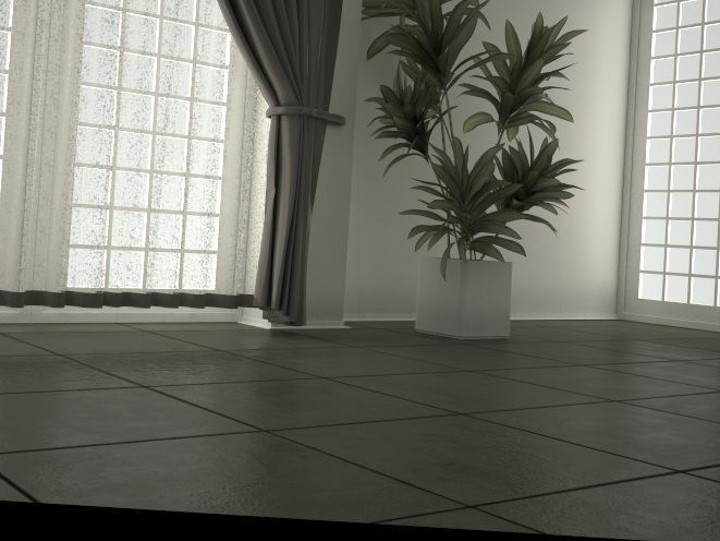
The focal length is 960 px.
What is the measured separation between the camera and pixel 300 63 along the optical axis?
13.0 ft

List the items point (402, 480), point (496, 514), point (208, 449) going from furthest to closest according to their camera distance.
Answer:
point (208, 449), point (402, 480), point (496, 514)

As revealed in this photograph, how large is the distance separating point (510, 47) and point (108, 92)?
2.04 m

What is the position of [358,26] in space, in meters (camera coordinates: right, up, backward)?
(0.00, 1.14, -4.46)

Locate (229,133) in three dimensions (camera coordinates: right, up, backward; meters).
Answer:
(-0.55, 0.58, -4.04)

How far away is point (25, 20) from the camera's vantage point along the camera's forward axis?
3476 millimetres

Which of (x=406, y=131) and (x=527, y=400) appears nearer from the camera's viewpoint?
(x=527, y=400)

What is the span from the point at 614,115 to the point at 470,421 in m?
4.26

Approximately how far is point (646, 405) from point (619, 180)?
3665 millimetres

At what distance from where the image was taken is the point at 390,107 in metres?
4.41

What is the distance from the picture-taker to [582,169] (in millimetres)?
5992

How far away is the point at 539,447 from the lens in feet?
6.91

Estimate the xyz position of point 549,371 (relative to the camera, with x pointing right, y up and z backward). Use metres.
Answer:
(0.66, -0.35, -3.41)

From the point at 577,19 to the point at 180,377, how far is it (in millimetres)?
4102

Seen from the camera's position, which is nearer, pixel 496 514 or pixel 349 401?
pixel 496 514

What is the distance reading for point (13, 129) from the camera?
11.4 ft

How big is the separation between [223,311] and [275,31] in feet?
4.35

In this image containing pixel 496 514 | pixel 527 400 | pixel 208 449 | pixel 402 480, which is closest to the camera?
pixel 496 514

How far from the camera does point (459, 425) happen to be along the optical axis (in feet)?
7.51

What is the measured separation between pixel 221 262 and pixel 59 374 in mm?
1444

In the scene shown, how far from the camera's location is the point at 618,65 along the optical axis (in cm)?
616

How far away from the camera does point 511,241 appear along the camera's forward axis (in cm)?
437

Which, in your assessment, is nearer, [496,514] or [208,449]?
[496,514]
